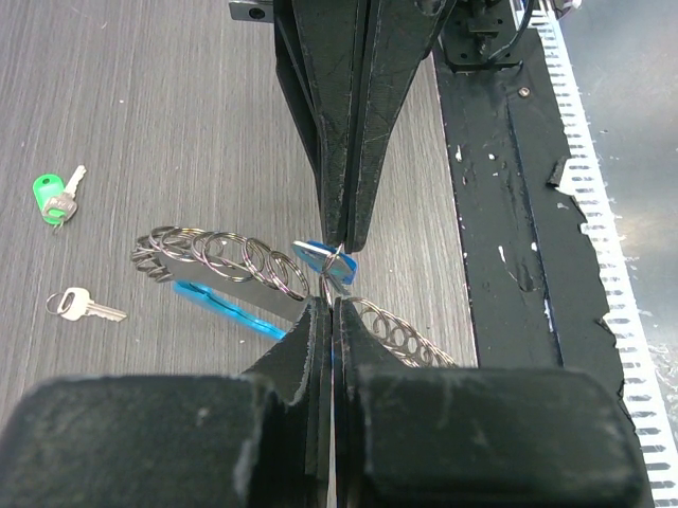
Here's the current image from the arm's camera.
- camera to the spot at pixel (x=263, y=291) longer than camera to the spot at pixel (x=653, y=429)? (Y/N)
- N
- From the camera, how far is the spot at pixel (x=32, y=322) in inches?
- around 12.2 inches
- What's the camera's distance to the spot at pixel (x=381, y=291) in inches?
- around 12.5 inches
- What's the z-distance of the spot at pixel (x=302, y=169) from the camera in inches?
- around 13.8 inches
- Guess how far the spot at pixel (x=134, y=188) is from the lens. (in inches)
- around 13.6 inches
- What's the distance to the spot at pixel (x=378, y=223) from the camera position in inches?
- around 13.2 inches
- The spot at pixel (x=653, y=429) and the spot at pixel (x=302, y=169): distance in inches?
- around 12.6 inches
